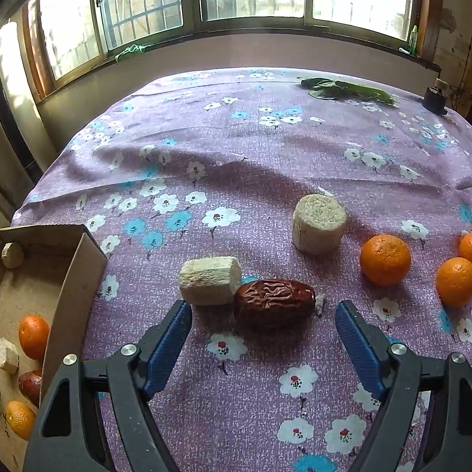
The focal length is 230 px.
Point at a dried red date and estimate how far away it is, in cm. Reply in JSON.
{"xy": [263, 303], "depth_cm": 10.8}
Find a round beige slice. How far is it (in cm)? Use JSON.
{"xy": [318, 227], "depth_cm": 12.9}
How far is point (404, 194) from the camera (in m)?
0.186
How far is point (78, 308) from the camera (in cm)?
11.0
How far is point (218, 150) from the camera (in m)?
0.225
